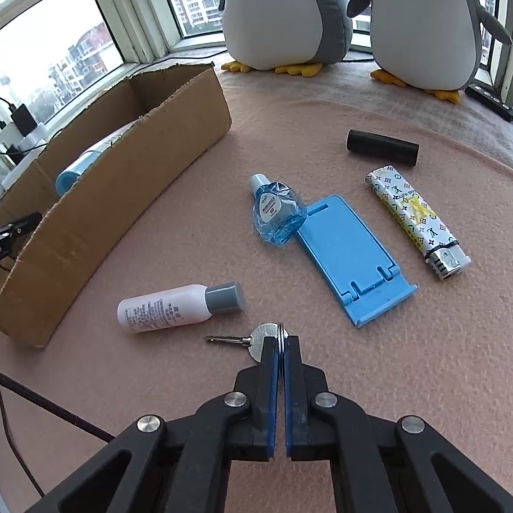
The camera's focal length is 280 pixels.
Q1. To move the patterned white lighter onto the spot of the black cylinder near x=363, y=143 by the shortest path, which way does it go in the image, left or right?
A1. left

Q2. If the camera image were flipped horizontally, on which side of the patterned white lighter would the black cylinder near x=363, y=143 appear, left or right?
A2. right

